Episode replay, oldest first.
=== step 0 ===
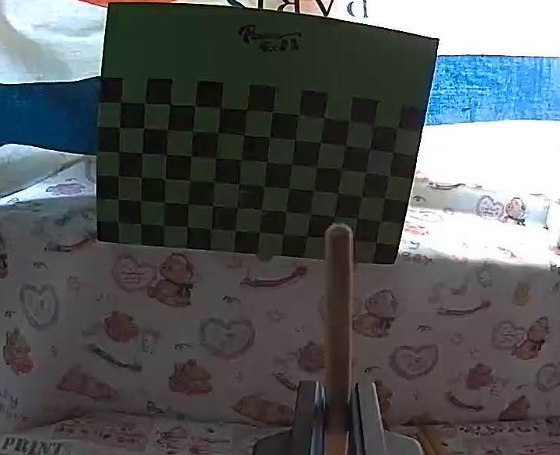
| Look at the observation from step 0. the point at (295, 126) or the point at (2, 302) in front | The point at (295, 126). |
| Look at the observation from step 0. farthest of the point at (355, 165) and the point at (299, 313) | The point at (299, 313). |
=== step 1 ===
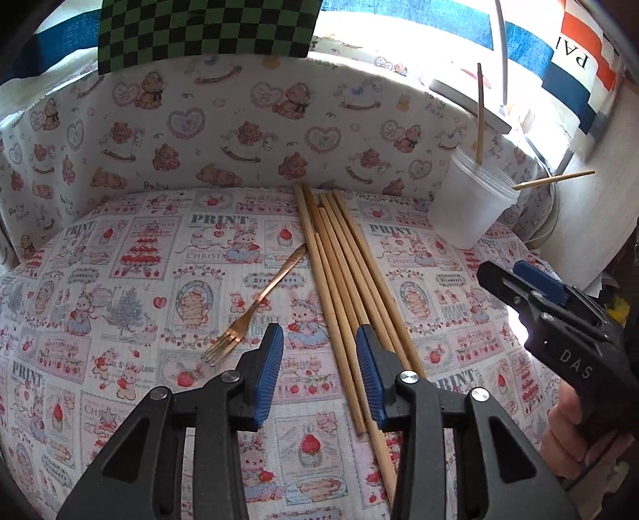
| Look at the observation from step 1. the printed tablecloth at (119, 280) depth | 146 mm. |
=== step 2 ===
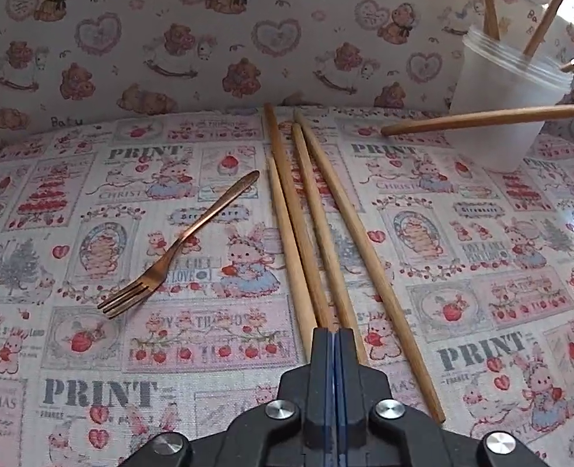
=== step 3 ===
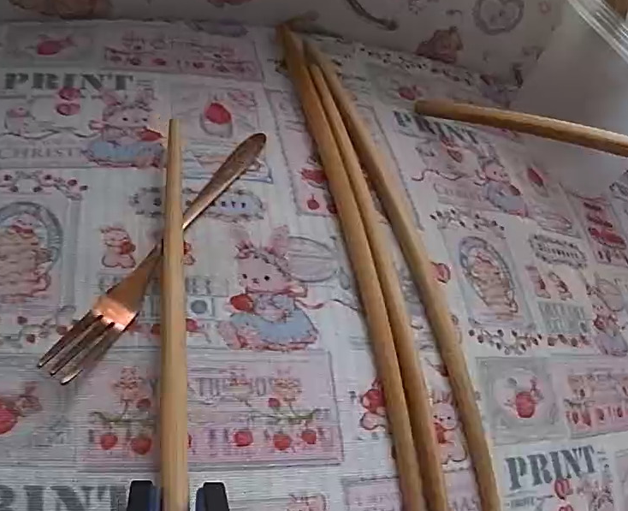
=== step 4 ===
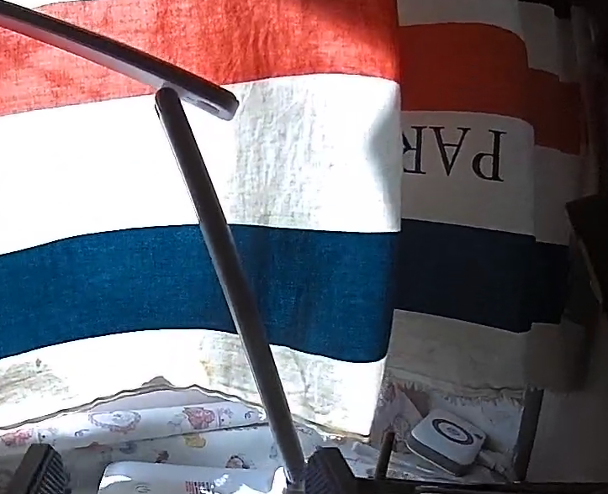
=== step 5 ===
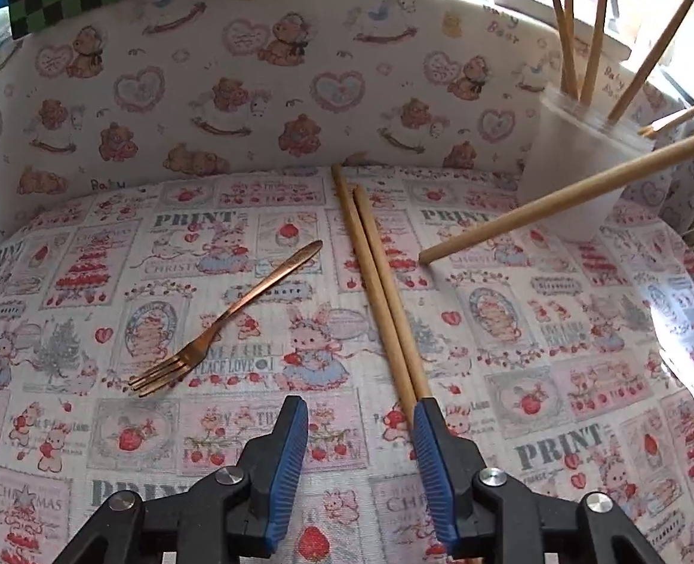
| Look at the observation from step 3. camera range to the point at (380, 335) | 169 mm. |
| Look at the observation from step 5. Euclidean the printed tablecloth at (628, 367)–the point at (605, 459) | 70 mm. |
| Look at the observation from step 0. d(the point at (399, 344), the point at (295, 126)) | 168 mm. |
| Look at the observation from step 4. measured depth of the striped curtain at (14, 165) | 251 mm. |
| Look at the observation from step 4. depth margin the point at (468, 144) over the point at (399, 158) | 65 mm. |
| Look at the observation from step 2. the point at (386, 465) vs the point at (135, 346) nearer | The point at (386, 465). |
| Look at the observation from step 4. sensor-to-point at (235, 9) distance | 257 mm. |
